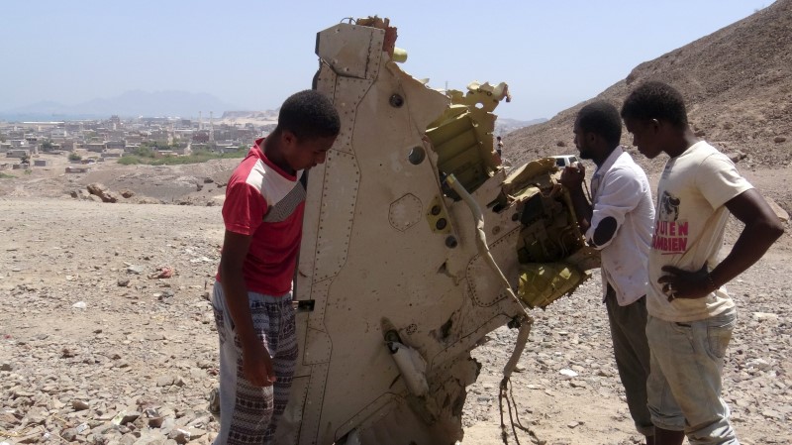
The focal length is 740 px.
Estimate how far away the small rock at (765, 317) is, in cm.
732.8
